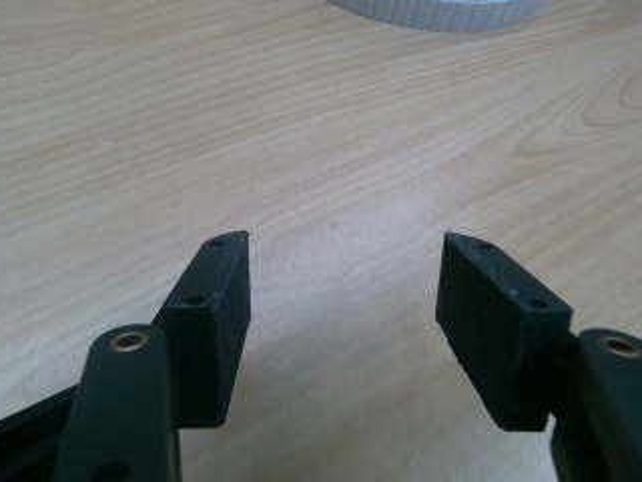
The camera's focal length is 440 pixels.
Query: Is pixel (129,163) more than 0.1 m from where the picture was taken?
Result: Yes.
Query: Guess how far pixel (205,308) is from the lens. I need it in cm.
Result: From the viewpoint of this photo, pixel (205,308) is 7.0 cm away.
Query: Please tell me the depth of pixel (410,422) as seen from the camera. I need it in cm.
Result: Pixel (410,422) has a depth from the camera of 11.6 cm.
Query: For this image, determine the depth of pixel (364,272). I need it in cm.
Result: The estimated depth of pixel (364,272) from the camera is 14.0 cm.
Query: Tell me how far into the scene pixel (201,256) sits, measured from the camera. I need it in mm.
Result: In camera coordinates, pixel (201,256) has a depth of 87 mm.
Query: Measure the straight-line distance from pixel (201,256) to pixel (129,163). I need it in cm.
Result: The distance from pixel (201,256) to pixel (129,163) is 8.1 cm.
